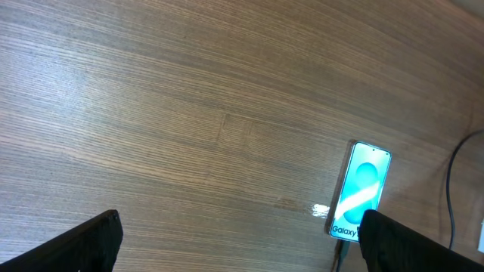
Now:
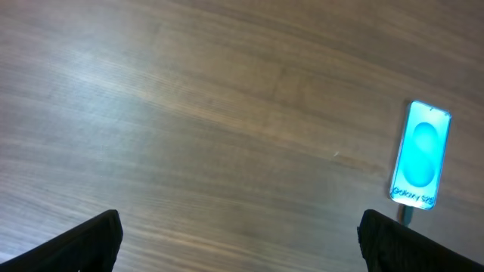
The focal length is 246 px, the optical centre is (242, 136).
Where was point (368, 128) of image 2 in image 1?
[312, 170]
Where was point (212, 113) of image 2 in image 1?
[151, 167]
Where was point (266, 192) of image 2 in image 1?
[208, 240]
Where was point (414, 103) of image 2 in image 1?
[358, 144]
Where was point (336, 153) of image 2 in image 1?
[279, 198]
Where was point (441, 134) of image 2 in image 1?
[381, 173]
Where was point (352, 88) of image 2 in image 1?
[298, 131]
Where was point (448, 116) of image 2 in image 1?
[389, 155]
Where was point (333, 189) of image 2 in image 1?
[275, 231]
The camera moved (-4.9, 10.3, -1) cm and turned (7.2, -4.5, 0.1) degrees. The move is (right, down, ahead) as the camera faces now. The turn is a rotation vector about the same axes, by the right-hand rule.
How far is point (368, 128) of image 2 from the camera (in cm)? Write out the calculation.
Same point in image 1: (312, 170)
Lens distortion: small
With the camera's turn undone = (312, 170) rotated by (-7.2, 4.5, -0.1) degrees = (336, 203)
Disparity in y = 203 - 128 = 75 px
Pixels from centre = 203 - 136 = 67 px
Depth = (focal length * move down - pixels from centre * move ahead) / disparity = (246 * 10.3 - 67 * (-1)) / 75 = (2533.8 - (-67)) / 75 = 2600.8 / 75 = 34.7 cm
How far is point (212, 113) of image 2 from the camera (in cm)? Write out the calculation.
Same point in image 1: (151, 167)
Lens distortion: small
With the camera's turn undone = (151, 167) rotated by (-7.2, 4.5, -0.1) degrees = (171, 198)
Disparity in y = 198 - 113 = 85 px
Pixels from centre = 198 - 136 = 62 px
Depth = (focal length * move down - pixels from centre * move ahead) / disparity = (246 * 10.3 - 62 * (-1)) / 85 = (2533.8 - (-62)) / 85 = 2595.8 / 85 = 30.5 cm
